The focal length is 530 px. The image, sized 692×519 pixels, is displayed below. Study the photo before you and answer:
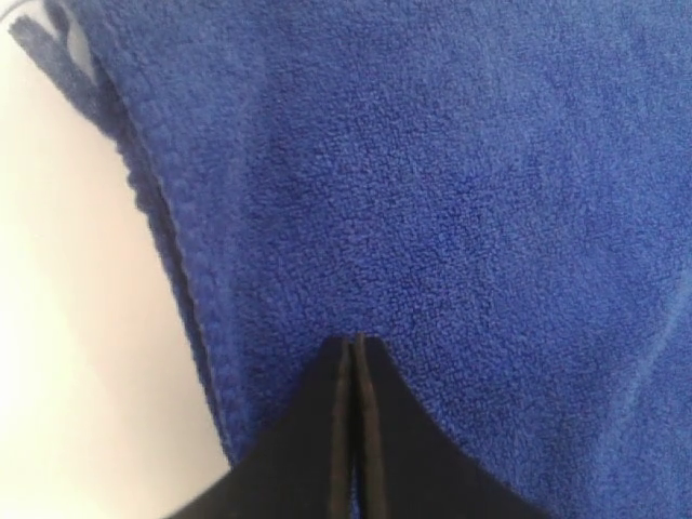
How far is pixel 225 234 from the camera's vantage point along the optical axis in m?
0.114

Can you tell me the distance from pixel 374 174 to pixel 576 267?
61mm

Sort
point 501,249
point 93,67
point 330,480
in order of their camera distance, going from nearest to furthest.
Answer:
1. point 330,480
2. point 93,67
3. point 501,249

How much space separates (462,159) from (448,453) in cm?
7.8

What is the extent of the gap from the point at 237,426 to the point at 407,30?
0.099 m

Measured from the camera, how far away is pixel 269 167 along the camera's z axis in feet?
0.390

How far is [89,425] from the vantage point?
11.3 centimetres

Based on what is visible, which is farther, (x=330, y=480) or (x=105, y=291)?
(x=105, y=291)

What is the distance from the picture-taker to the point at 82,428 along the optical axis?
113 mm

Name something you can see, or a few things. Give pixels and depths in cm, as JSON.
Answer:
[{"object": "blue towel", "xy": [434, 195], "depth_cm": 13.0}]

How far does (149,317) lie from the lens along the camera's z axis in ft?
0.381

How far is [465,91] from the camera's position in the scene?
13.5cm

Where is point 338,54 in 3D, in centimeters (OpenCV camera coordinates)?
(-0.1, -4.2, 12.5)

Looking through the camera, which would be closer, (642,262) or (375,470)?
(375,470)

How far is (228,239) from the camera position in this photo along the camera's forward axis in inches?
4.49

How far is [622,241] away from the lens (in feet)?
0.481

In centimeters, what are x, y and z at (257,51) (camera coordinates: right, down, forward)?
(-1.9, -4.1, 11.9)

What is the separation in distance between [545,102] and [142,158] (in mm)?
102
